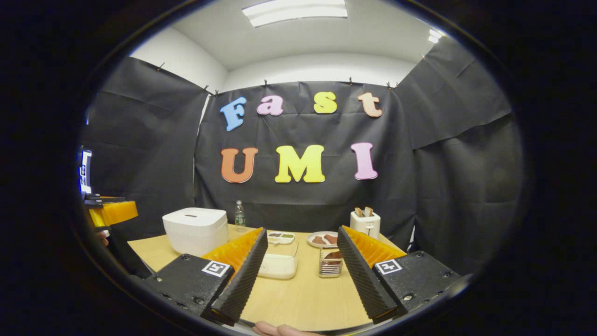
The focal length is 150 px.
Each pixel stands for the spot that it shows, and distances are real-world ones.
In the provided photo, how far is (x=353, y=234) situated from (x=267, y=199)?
954 millimetres

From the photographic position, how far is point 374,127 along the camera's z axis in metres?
1.03

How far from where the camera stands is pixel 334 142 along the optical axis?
3.483 feet

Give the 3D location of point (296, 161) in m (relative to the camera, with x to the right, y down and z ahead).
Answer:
(-0.027, -0.071, 1.063)

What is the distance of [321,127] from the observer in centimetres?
108.0

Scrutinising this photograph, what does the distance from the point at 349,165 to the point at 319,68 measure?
61.00 inches

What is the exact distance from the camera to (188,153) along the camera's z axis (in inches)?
39.62

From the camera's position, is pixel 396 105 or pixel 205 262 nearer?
pixel 205 262

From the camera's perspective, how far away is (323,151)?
3.479 ft

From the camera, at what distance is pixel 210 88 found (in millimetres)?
1174

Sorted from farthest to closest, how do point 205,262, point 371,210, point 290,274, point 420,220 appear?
point 420,220 → point 371,210 → point 290,274 → point 205,262

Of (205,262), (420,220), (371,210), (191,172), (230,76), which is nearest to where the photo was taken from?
(205,262)

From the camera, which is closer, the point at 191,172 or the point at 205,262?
the point at 205,262

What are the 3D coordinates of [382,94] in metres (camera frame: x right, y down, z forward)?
(0.758, -0.793, 1.072)

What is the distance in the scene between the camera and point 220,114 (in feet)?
3.86

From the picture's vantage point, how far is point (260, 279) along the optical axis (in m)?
0.35

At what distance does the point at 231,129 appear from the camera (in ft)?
3.76

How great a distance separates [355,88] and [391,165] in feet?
2.71

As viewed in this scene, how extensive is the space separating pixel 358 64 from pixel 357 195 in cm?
183.6

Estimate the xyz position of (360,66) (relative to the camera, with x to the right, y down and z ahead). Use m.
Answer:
(0.771, -1.502, 1.367)

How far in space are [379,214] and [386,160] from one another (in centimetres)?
45.2

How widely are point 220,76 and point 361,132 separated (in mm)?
2357
